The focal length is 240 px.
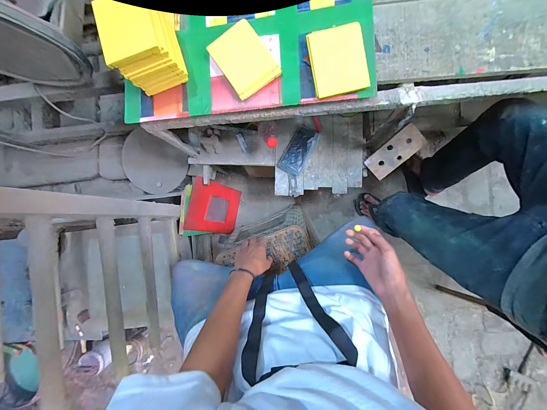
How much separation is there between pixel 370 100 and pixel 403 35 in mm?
154

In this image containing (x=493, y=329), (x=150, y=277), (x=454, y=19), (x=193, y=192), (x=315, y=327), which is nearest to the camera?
(x=315, y=327)

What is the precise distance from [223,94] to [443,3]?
0.525 metres

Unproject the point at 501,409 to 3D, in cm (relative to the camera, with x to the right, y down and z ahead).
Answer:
(99.2, 88.9, 105.3)

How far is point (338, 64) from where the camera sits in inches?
20.68

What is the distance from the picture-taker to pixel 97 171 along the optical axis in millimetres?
1252

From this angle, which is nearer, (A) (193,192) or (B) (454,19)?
(B) (454,19)

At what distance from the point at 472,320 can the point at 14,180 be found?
7.819 feet

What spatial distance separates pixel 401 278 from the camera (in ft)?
1.367

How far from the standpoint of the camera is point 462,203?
1093 millimetres

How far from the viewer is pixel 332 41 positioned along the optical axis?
1.714 feet

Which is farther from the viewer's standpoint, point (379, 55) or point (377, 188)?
point (377, 188)

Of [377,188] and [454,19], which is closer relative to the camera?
[454,19]

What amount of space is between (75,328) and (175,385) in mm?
891

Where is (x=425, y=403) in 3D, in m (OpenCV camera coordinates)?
(0.198, 0.260, 0.316)

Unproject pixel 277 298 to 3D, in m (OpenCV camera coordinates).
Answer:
(0.009, 0.182, 0.469)

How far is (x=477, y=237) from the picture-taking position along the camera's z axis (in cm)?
55.8

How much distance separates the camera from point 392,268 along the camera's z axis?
428mm

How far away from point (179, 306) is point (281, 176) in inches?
20.61

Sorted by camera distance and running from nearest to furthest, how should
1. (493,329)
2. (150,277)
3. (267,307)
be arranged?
(267,307)
(150,277)
(493,329)

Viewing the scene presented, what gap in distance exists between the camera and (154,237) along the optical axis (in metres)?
0.832

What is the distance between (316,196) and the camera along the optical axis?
115.2 centimetres

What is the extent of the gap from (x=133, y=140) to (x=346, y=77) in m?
1.045
